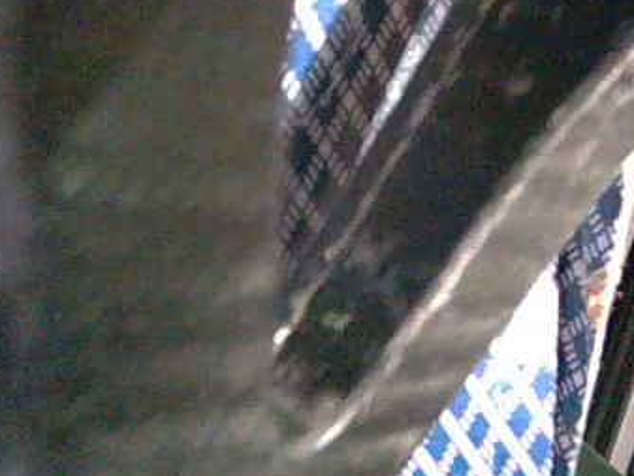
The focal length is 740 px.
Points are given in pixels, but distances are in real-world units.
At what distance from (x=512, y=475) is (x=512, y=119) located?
0.04m

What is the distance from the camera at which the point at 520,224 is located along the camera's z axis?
0.04m

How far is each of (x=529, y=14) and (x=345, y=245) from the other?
0.63 inches

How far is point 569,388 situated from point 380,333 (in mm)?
34

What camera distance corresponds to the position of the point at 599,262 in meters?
0.06

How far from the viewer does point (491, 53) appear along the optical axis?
0.04 metres

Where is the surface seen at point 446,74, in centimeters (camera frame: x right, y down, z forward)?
(0.7, -0.9, 4.1)

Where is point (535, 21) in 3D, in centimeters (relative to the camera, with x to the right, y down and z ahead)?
(1.2, -1.2, 3.8)

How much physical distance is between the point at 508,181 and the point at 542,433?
0.04 metres

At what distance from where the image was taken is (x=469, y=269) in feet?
0.12

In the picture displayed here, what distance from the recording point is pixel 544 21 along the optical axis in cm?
3.8

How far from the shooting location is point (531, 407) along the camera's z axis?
0.07 m

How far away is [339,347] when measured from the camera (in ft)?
0.13

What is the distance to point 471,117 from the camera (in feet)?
0.13

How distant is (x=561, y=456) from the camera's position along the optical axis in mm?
70

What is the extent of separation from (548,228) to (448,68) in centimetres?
1.0

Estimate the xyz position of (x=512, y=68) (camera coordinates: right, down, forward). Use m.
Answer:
(0.010, -0.009, 0.038)
